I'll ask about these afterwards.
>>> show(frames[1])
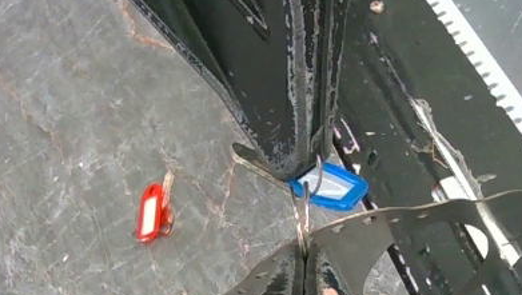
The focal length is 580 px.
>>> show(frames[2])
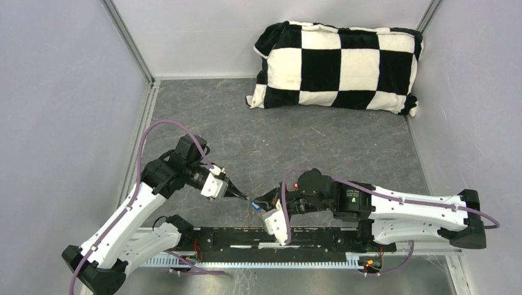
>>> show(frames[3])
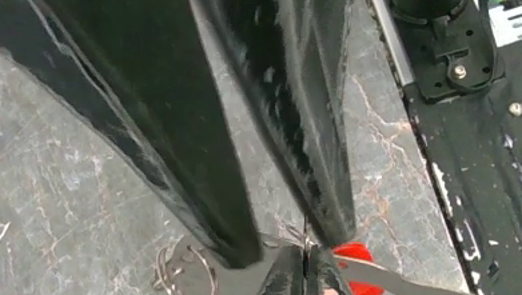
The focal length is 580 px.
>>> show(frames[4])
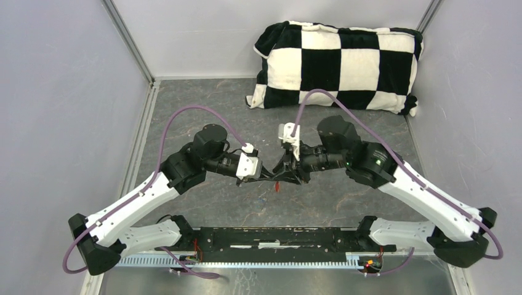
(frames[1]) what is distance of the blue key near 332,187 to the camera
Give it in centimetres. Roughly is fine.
Depth: 16 cm.

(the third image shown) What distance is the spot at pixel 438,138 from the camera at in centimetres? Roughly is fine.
45 cm from the camera.

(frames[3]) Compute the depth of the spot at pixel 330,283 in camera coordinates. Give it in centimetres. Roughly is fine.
Roughly 12 cm from the viewpoint.

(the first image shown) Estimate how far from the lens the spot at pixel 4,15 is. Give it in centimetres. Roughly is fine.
Looks like 61 cm.

